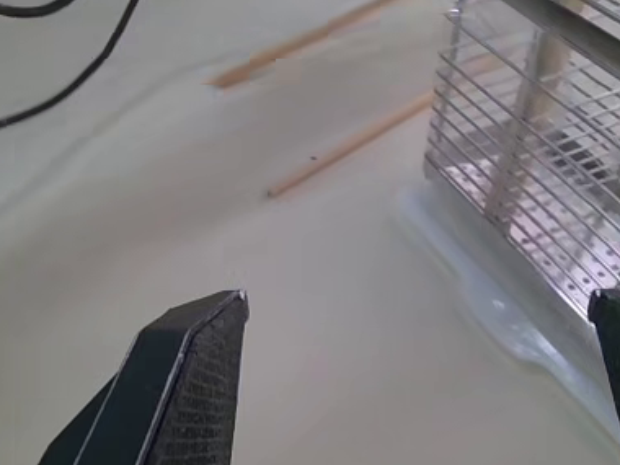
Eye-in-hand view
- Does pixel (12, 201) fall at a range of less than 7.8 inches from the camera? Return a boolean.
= False
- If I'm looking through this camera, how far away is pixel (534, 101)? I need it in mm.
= 271
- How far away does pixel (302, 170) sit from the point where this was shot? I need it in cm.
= 38.7
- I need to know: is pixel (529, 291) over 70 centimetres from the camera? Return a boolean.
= False
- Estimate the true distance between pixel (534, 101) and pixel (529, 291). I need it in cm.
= 9.7
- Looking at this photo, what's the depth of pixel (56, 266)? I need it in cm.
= 33.4
